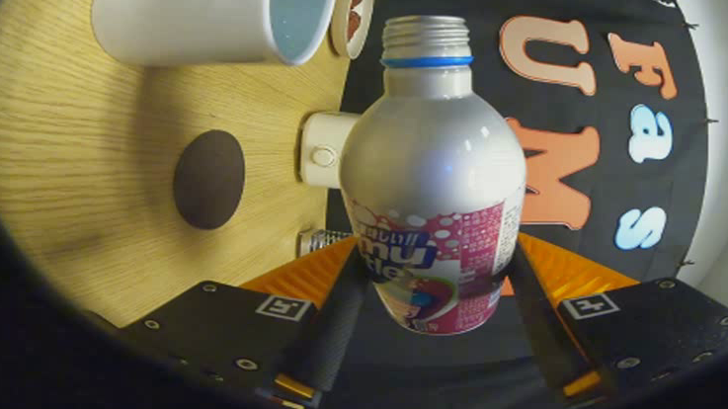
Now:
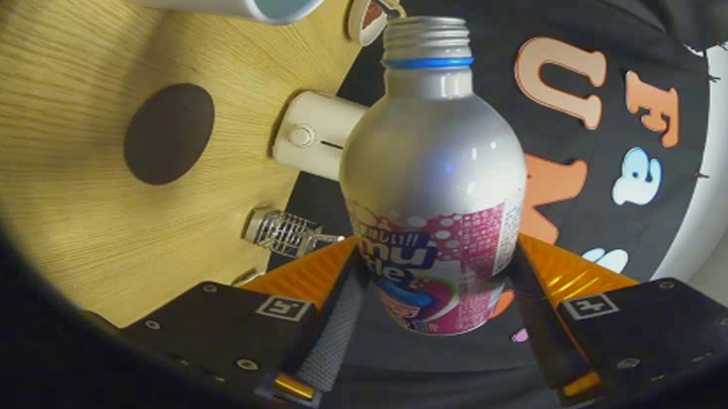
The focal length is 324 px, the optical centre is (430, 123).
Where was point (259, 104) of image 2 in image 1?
[277, 134]
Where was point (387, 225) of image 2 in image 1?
on the gripper
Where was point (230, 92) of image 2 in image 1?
[250, 129]
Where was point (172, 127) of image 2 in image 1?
[210, 174]
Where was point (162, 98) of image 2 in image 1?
[194, 149]
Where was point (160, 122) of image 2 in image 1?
[196, 172]
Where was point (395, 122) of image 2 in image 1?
moved
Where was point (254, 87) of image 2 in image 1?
[268, 120]
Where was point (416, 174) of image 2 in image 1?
moved
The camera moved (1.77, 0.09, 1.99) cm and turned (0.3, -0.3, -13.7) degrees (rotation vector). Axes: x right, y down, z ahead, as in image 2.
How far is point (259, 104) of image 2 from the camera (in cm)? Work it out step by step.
Match in image 1: (277, 134)
Lens distortion: too large to triangulate
Depth by eye ≈ 32.6 cm
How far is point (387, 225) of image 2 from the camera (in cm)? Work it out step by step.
Match in image 1: it moves with the camera, so can't triangulate
Depth by eye ≈ 9.8 cm
